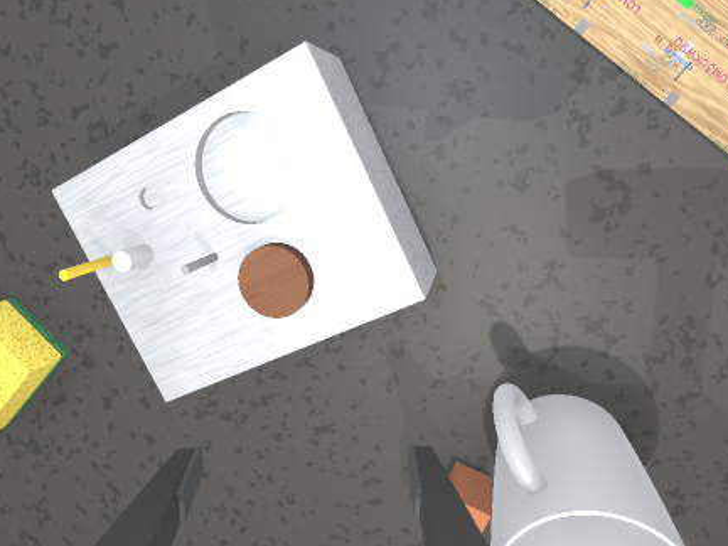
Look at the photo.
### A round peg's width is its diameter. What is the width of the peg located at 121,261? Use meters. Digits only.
0.010

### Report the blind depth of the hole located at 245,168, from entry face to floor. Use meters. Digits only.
0.007

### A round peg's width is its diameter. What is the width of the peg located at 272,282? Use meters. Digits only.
0.036

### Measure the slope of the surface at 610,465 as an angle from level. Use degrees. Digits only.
88

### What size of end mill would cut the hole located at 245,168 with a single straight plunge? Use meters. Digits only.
0.054

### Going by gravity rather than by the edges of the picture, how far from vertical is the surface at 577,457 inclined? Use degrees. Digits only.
2

